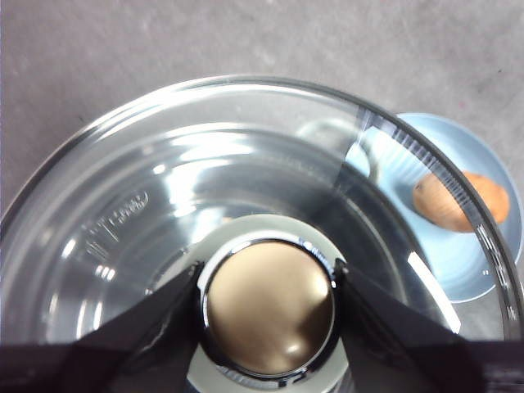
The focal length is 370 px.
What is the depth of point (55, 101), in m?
0.367
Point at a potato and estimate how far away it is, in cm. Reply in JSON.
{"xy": [434, 201], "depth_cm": 38.9}
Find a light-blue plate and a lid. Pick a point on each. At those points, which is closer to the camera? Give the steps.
Light-blue plate: at (461, 268), depth ≈ 38.5 cm
Lid: at (110, 261), depth ≈ 17.3 cm
Comparison: 17.3 < 38.5
Closer: lid
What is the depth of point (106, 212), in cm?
17.0
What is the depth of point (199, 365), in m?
0.111
